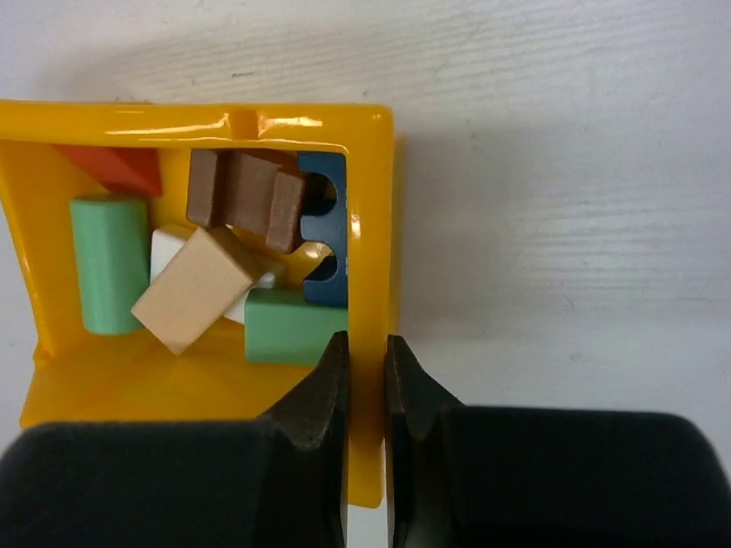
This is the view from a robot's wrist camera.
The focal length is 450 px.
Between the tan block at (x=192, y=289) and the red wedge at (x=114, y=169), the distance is 5.8 cm.
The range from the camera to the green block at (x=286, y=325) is 18.6 cm.
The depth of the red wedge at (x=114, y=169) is 18.1 cm.
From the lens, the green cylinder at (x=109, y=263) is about 18.7 cm away.
